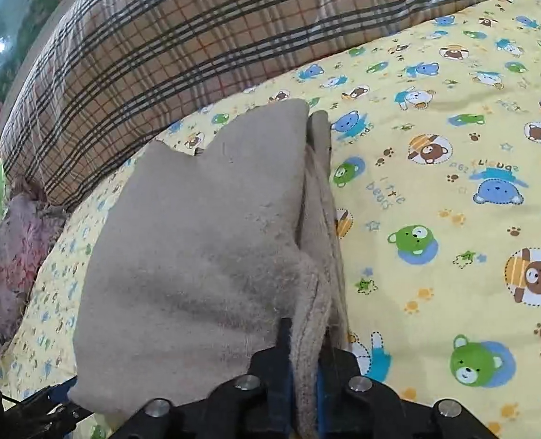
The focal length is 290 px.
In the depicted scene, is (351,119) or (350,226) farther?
(351,119)

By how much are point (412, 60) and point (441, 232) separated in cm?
21.7

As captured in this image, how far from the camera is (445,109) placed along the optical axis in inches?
7.28

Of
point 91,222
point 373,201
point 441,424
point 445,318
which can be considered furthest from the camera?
point 91,222

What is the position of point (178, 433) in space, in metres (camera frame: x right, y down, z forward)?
(-0.027, 0.055, 0.060)

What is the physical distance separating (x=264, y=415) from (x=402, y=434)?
0.118ft

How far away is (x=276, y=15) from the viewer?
328 millimetres

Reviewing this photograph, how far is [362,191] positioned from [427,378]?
0.415 ft

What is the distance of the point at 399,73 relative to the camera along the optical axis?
244mm

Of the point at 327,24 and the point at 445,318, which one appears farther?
the point at 327,24

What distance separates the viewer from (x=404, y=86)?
0.23 metres

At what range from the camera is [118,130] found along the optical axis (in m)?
0.48

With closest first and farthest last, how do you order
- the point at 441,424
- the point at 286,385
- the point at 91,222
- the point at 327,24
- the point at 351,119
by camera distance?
the point at 441,424
the point at 286,385
the point at 351,119
the point at 327,24
the point at 91,222

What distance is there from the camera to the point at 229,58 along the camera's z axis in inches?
15.30

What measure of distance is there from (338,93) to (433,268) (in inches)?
8.94

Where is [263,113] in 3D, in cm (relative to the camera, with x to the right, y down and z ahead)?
(-0.8, -9.1, 23.8)

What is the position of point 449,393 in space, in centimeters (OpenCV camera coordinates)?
(6.5, 6.3, 7.8)

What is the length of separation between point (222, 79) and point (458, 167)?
0.38m

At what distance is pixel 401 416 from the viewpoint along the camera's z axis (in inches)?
2.16

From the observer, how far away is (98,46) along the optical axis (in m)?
0.36

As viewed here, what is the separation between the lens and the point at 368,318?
124 millimetres

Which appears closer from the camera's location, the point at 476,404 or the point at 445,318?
the point at 476,404

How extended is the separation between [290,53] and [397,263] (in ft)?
1.14
